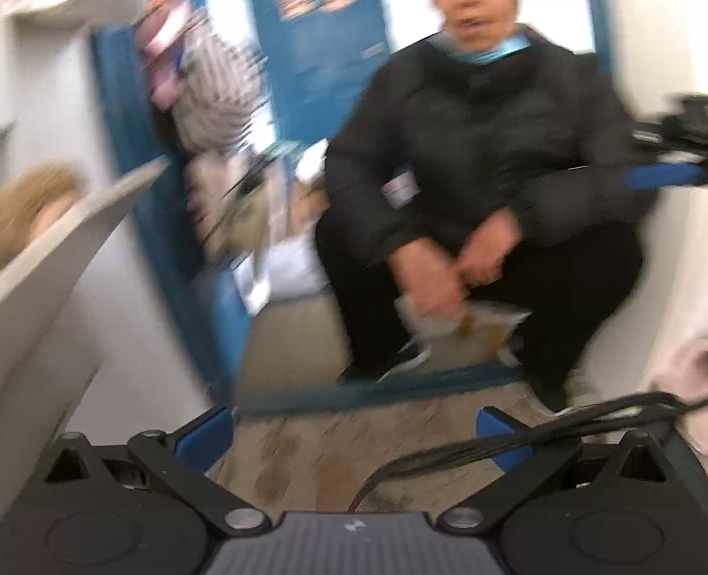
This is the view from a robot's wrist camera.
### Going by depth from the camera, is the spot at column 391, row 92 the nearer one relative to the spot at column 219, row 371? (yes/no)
Yes.

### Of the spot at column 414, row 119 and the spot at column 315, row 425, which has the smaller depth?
The spot at column 414, row 119.

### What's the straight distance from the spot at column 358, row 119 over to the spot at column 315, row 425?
25.3 inches.

